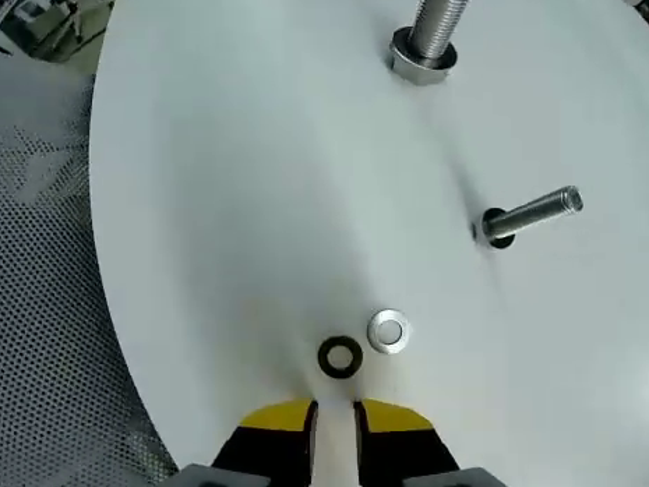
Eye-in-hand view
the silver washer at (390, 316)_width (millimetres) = 20
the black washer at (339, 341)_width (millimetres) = 19
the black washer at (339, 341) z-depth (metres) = 0.125
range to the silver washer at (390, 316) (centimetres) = 12.4
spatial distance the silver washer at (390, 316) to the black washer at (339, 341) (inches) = 1.0
